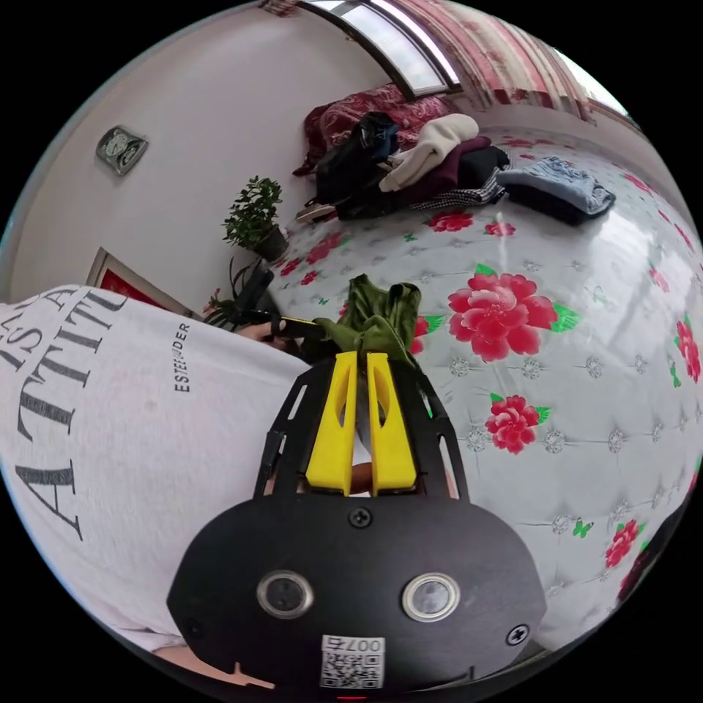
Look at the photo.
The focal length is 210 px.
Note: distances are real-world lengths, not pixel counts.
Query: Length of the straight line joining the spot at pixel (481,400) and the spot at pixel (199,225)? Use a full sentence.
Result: A straight line from the spot at pixel (481,400) to the spot at pixel (199,225) would be 1.652 metres long.
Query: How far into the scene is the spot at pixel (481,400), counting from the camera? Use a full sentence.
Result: The distance between the lens and the spot at pixel (481,400) is 0.255 metres.
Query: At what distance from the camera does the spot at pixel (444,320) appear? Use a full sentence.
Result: In this image, the depth of the spot at pixel (444,320) is roughly 0.348 metres.
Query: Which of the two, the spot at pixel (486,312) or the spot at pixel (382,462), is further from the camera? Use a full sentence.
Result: Of the spot at pixel (486,312) and the spot at pixel (382,462), the one farther from the camera is the spot at pixel (486,312).
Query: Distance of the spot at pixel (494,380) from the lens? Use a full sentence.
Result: From the viewpoint of this photo, the spot at pixel (494,380) is 0.255 metres away.
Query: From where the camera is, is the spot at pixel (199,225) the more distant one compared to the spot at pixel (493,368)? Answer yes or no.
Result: yes
